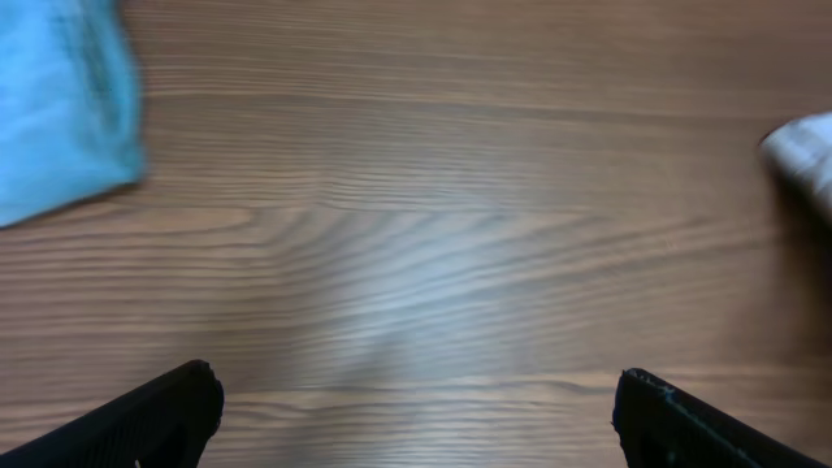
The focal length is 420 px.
Seen from the gripper's frame, the fingertips reach the cloth at pixel <70, 148> by moving 0.200 m to the left, 0.011 m up and 0.167 m forward.
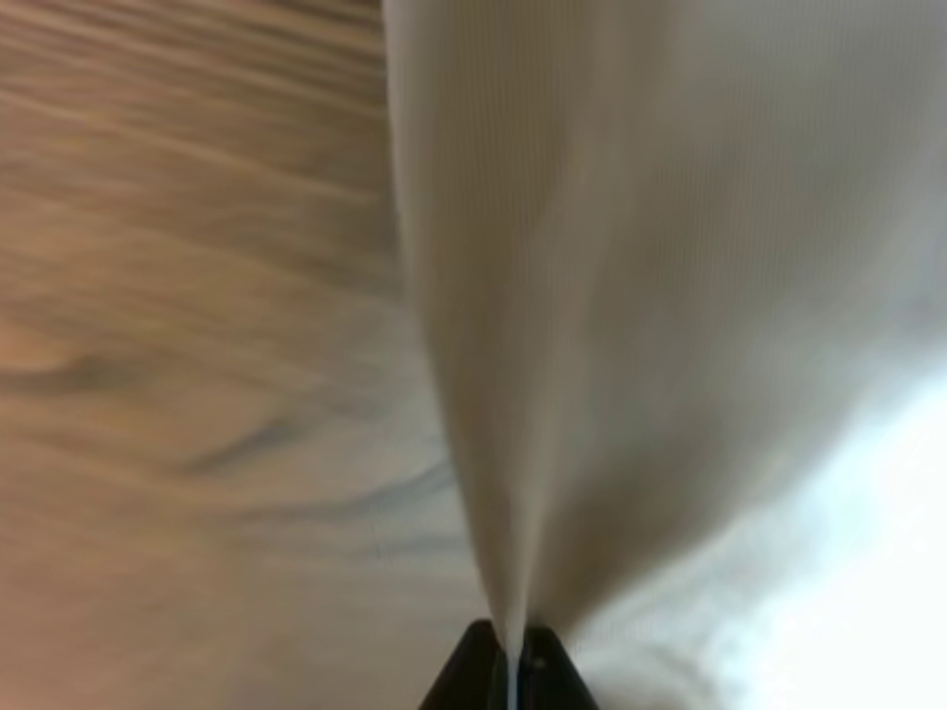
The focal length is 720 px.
Seen from the gripper's frame, the fingertips reach the ribbed beige fabric at pixel <759, 200> by moving 0.035 m to the right, 0.053 m up and 0.032 m forward.
